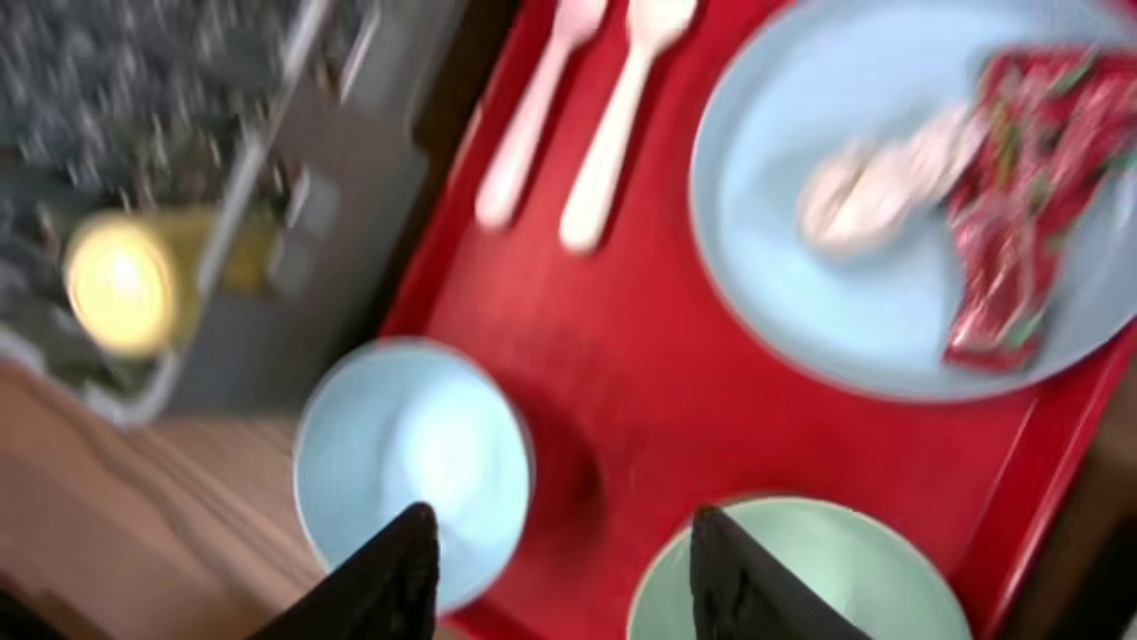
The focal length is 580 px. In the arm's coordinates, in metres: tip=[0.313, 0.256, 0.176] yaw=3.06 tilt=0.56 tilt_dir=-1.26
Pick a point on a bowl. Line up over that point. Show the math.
Bowl: at (413, 436)
Going straight down, the gripper lands at: (655, 426)
Gap right in the picture ≈ -0.127 m
Gap up in the picture ≈ -0.009 m
Picture right, in the arm's axes = (cos(yaw), sin(yaw)) = (cos(3.06), sin(3.06)) = (-0.997, 0.082)
Picture up, in the arm's axes = (-sin(yaw), cos(yaw)) = (-0.082, -0.997)
Move = gap right * picture right + gap up * picture up = -0.127 * (-0.997, 0.082) + (-0.009) * (-0.082, -0.997) = (0.127, -0.001) m
New position = tip + move = (0.313, 0.256) + (0.127, -0.001) = (0.440, 0.255) m
Length of the move = sqrt(0.127^2 + (-0.001)^2) = 0.127 m
Lined up to begin with (within 0.02 m)? 0.127 >= 0.02, so no
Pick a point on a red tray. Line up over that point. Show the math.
Red tray: at (681, 424)
Going straight down, the gripper lands at: (655, 426)
Gap right in the picture ≈ 0.013 m
Gap up in the picture ≈ 0.001 m
Picture right, in the arm's axes = (cos(yaw), sin(yaw)) = (cos(3.06), sin(3.06)) = (-0.997, 0.082)
Picture up, in the arm's axes = (-sin(yaw), cos(yaw)) = (-0.082, -0.997)
Move = gap right * picture right + gap up * picture up = 0.013 * (-0.997, 0.082) + 0.001 * (-0.082, -0.997) = (-0.013, 0.000) m
New position = tip + move = (0.313, 0.256) + (-0.013, 0.000) = (0.300, 0.256) m
Length of the move = sqrt((-0.013)^2 + 0.000^2) = 0.013 m
Lined up to begin with (within 0.02 m)? 0.013 < 0.02, so yes
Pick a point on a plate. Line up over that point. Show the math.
Plate: at (855, 64)
Going straight down, the gripper lands at: (655, 426)
Gap right in the picture ≈ 0.093 m
Gap up in the picture ≈ 0.166 m
Picture right, in the arm's axes = (cos(yaw), sin(yaw)) = (cos(3.06), sin(3.06)) = (-0.997, 0.082)
Picture up, in the arm's axes = (-sin(yaw), cos(yaw)) = (-0.082, -0.997)
Move = gap right * picture right + gap up * picture up = 0.093 * (-0.997, 0.082) + 0.166 * (-0.082, -0.997) = (-0.106, -0.158) m
New position = tip + move = (0.313, 0.256) + (-0.106, -0.158) = (0.207, 0.098) m
Length of the move = sqrt((-0.106)^2 + (-0.158)^2) = 0.190 m
Lined up to begin with (within 0.02 m)? 0.190 >= 0.02, so no
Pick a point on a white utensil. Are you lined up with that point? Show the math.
White utensil: at (597, 189)
Going straight down, the gripper lands at: (655, 426)
Gap right in the picture ≈ -0.026 m
Gap up in the picture ≈ 0.115 m
Picture right, in the arm's axes = (cos(yaw), sin(yaw)) = (cos(3.06), sin(3.06)) = (-0.997, 0.082)
Picture up, in the arm's axes = (-sin(yaw), cos(yaw)) = (-0.082, -0.997)
Move = gap right * picture right + gap up * picture up = -0.026 * (-0.997, 0.082) + 0.115 * (-0.082, -0.997) = (0.016, -0.117) m
New position = tip + move = (0.313, 0.256) + (0.016, -0.117) = (0.329, 0.139) m
Length of the move = sqrt(0.016^2 + (-0.117)^2) = 0.118 m
Lined up (within 0.02 m)? 0.118 >= 0.02, so no
